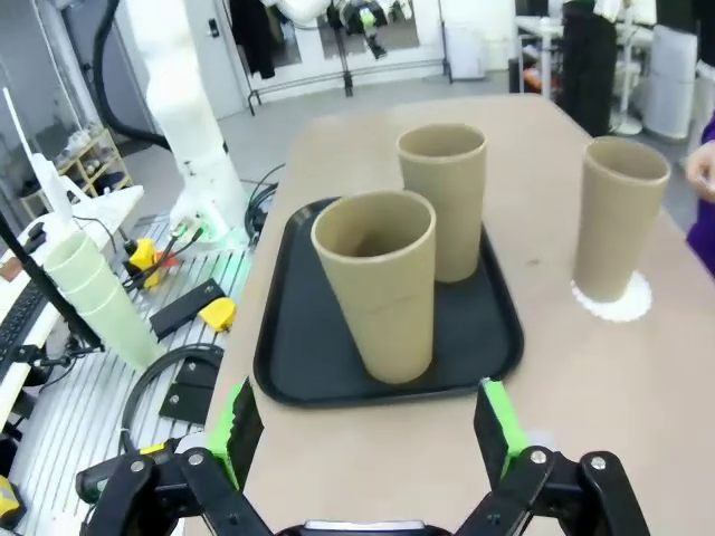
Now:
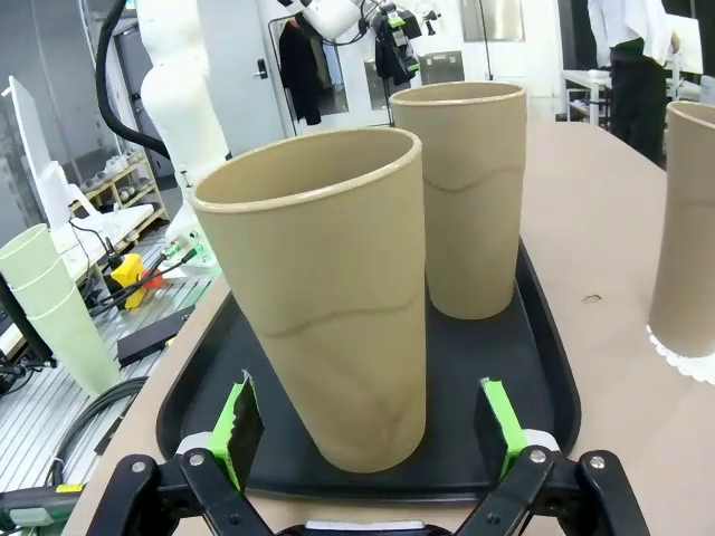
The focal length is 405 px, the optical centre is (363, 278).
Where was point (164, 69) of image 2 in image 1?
[165, 77]
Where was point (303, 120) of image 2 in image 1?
[257, 74]
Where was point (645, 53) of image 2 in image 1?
[596, 9]
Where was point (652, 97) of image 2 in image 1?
[601, 52]
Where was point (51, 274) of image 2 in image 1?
[100, 274]
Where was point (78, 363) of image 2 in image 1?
[126, 345]
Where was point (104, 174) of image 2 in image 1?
[68, 151]
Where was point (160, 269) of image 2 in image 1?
[173, 250]
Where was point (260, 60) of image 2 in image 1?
[211, 20]
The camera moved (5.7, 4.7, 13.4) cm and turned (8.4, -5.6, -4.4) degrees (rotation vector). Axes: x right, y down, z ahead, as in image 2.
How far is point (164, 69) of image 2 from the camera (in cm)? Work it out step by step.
Same point in image 1: (165, 77)
Lens distortion: too large to triangulate
Depth by eye ≈ 53.8 cm
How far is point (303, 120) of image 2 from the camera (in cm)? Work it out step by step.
Same point in image 1: (257, 74)
Lens distortion: too large to triangulate
Depth by eye ≈ 379.0 cm
